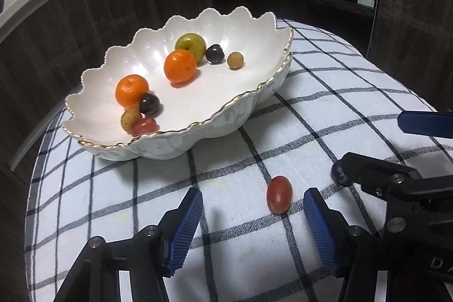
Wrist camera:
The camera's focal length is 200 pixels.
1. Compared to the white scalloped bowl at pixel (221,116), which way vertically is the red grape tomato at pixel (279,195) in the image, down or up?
down
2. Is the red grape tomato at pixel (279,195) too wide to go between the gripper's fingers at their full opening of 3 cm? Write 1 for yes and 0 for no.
0
